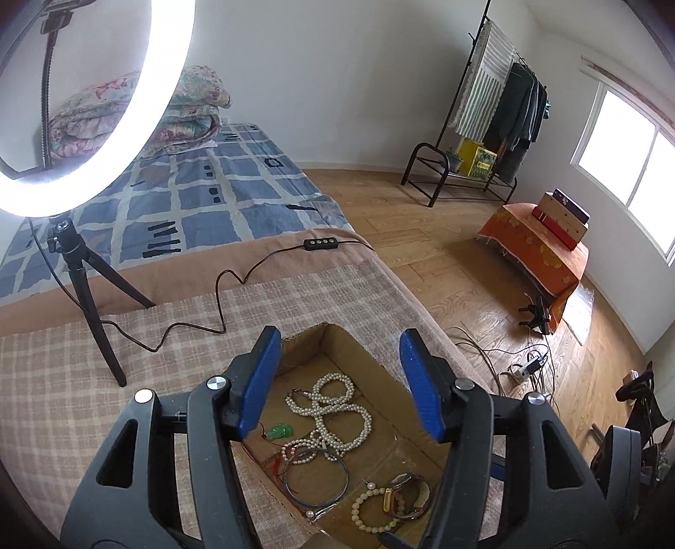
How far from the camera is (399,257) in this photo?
1133 millimetres

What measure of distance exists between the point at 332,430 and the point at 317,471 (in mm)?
54

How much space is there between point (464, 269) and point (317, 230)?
947mm

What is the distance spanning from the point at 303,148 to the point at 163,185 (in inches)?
43.57

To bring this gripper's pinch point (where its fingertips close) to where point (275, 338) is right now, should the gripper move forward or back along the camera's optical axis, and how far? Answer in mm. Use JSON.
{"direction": "back", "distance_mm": 22}

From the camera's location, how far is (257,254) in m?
0.444

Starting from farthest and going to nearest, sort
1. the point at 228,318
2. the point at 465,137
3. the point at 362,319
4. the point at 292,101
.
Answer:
the point at 465,137
the point at 292,101
the point at 362,319
the point at 228,318

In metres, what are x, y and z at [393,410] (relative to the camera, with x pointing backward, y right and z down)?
(-0.267, 0.064, 0.168)

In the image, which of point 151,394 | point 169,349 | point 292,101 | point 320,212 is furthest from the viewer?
point 292,101

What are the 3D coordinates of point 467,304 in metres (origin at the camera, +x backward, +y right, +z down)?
(-1.011, 0.553, 0.162)

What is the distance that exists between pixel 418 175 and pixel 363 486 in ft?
7.269

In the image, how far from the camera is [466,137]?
5.137ft

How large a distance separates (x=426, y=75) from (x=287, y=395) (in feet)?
6.819

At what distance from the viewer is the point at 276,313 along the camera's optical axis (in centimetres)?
36.4

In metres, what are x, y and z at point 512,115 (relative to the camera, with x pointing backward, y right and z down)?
(-1.429, 1.348, -1.166)

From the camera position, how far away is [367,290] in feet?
1.458

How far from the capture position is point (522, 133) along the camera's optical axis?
145.7cm

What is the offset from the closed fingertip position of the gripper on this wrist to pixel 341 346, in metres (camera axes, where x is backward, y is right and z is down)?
(-0.171, 0.003, 0.060)

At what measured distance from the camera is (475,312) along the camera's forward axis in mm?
984

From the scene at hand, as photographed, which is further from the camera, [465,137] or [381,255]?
[465,137]

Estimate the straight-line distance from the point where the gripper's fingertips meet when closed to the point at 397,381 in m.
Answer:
0.168

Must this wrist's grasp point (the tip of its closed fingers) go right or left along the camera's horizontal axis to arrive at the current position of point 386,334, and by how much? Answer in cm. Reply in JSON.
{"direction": "right", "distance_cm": 7.3}

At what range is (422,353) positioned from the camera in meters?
0.095

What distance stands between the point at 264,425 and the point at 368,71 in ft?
5.804

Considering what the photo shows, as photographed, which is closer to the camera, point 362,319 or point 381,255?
point 362,319

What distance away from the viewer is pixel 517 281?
49.86 inches

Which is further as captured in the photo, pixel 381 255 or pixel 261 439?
pixel 381 255
